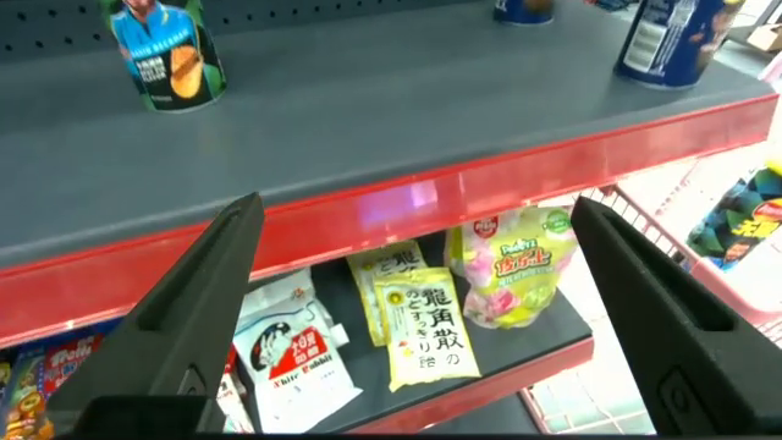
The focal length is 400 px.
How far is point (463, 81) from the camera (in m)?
0.337
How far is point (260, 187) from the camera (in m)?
0.236
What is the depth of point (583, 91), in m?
0.316
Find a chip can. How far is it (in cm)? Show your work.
Pixel: (159, 29)
Edges: (124, 61), (209, 33)
Size in the image = √((209 - 124)² + (61 - 33)²) = 89 px
True size ≈ 6.3 cm
Depth = focal length · true size / size in the image = 400 · 6.3 / 89 = 28.3 cm
